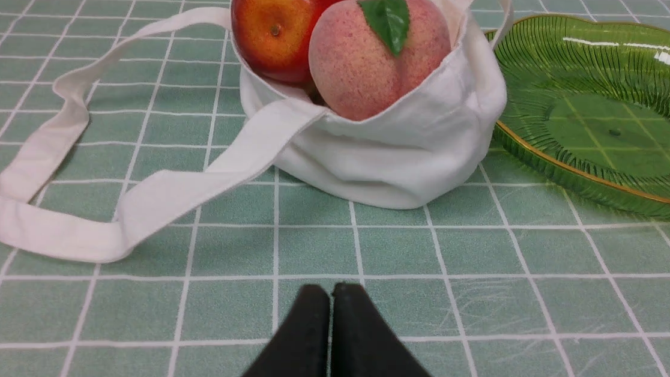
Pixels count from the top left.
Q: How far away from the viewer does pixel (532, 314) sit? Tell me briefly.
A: Approximately 29.1 centimeters.
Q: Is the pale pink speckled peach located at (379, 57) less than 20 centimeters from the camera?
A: no
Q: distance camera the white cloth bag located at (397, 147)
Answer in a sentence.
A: I'd estimate 29.4 centimeters.
